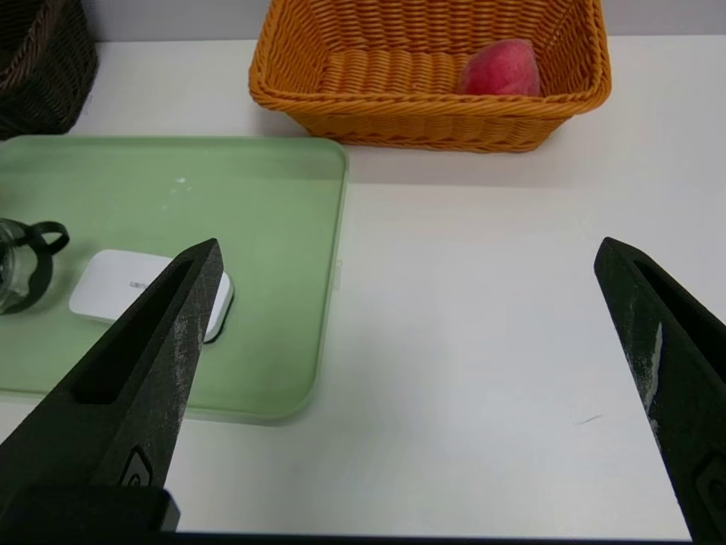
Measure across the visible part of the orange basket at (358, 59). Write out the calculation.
Real size ≈ 29.2 cm
Opposite edges: (249, 75), (609, 75)
Size in pixels = 609 − 249 = 360 px
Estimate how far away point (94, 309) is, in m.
0.387
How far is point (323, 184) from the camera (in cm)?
46.1
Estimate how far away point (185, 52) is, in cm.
57.5
